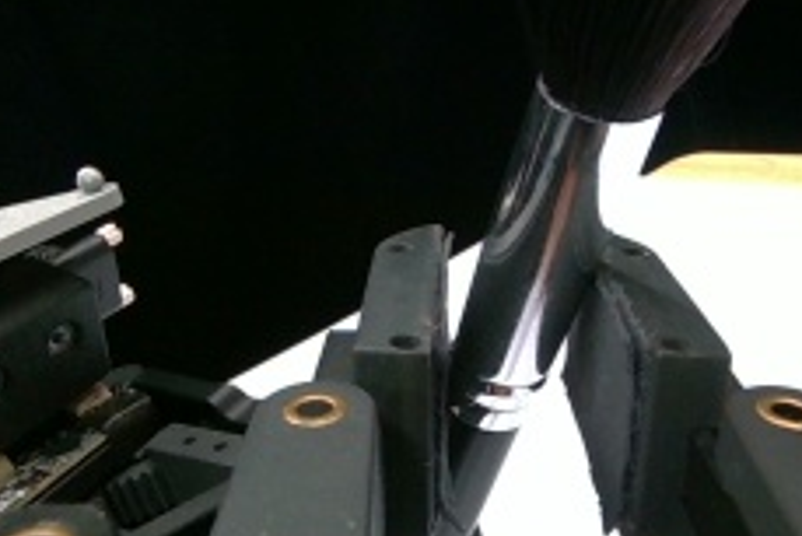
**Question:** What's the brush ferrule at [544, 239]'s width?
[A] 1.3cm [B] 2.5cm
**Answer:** A

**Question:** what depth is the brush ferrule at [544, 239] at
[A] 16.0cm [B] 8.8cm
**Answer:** B

